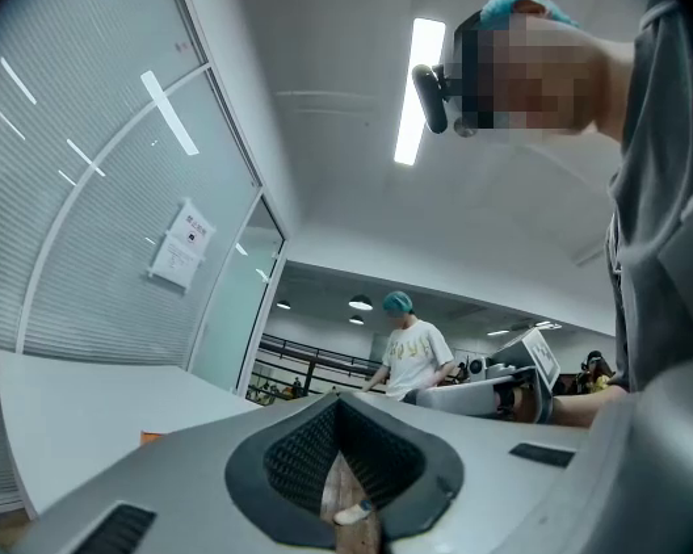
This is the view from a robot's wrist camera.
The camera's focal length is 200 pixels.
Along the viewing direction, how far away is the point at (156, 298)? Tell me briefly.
The point at (156, 298) sits 0.84 metres from the camera.
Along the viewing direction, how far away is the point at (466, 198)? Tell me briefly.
The point at (466, 198) sits 2.73 metres from the camera.
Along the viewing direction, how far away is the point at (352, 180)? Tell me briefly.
The point at (352, 180) sits 2.91 metres from the camera.
